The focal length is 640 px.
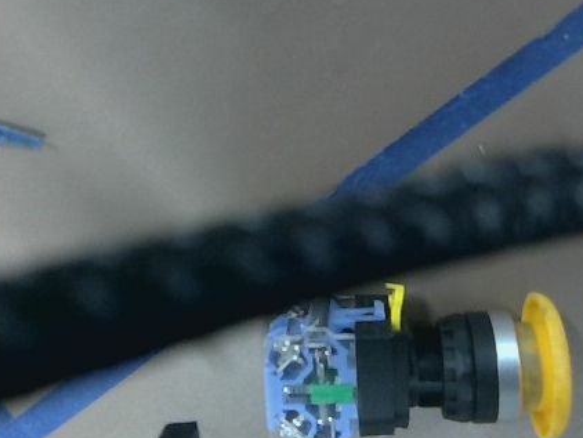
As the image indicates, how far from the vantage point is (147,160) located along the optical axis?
0.603 ft

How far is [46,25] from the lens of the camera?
0.177 m

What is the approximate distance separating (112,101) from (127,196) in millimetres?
27

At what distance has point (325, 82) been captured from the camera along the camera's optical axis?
176 millimetres

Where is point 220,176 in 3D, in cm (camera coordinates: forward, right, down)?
(18.3, -2.0, -1.2)

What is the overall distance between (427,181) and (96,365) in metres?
0.113

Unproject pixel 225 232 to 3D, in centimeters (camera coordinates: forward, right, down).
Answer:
(18.7, -1.9, 0.4)

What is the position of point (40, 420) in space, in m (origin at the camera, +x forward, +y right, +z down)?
(0.203, -0.076, 0.061)

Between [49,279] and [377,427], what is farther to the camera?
[49,279]

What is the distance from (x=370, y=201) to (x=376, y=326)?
3.7 cm

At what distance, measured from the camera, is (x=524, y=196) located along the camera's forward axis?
180 mm

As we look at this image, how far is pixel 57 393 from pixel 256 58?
0.382ft

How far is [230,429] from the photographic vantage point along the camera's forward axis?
20.0cm

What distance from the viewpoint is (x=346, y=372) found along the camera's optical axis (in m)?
0.164

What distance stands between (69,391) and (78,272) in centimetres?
3.8

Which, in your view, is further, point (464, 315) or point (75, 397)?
point (75, 397)

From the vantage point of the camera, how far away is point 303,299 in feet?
0.624

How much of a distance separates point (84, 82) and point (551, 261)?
0.467ft

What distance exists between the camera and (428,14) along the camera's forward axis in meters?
0.170

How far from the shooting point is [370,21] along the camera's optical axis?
172 millimetres

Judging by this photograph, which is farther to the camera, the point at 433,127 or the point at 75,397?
the point at 75,397
